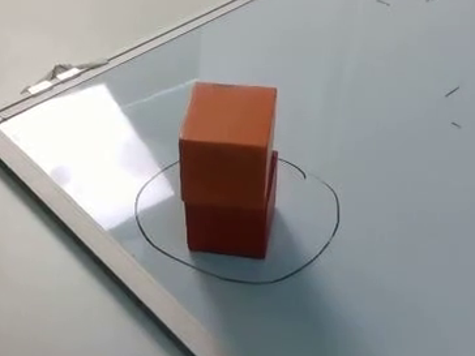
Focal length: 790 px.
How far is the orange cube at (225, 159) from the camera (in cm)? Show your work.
Physical size ≈ 6.9 cm
Opposite edges: (222, 205), (230, 84)
Size in pixels = sqrt((230 - 222)^2 + (205 - 84)^2) = 121 px
Distance = focal length * physical size / size in pixels = 790 * 6.9 / 121 = 45.0 cm
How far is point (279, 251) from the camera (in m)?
0.51
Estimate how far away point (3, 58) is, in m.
0.67
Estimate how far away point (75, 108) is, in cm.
61.2
